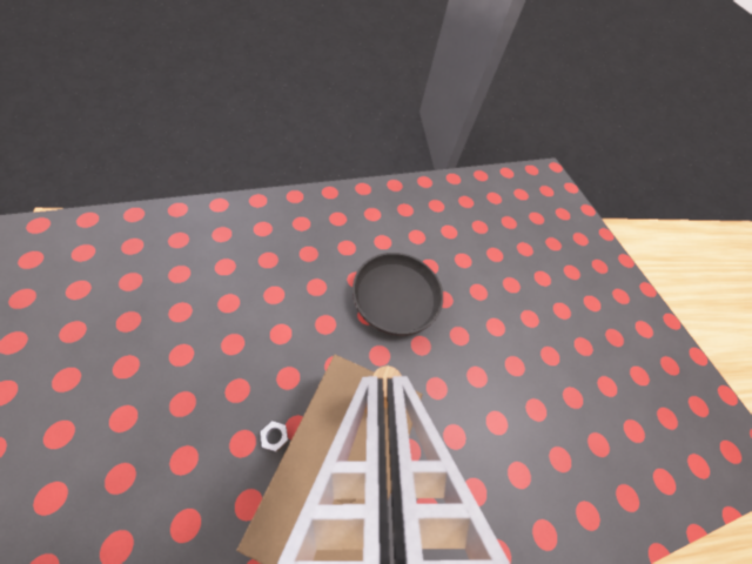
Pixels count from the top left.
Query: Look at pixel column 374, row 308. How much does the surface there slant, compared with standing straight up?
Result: 90 degrees
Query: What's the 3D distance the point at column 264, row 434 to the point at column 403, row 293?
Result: 12.3 cm
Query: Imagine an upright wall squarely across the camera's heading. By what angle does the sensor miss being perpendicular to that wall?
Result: 32 degrees
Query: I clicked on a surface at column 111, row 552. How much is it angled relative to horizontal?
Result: 0 degrees
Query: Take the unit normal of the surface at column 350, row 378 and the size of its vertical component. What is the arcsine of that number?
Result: 90 degrees
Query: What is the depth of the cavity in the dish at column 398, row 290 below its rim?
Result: 0.9 cm
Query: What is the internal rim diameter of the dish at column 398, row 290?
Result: 6.0 cm
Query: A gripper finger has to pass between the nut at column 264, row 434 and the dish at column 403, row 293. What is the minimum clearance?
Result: 7.6 cm
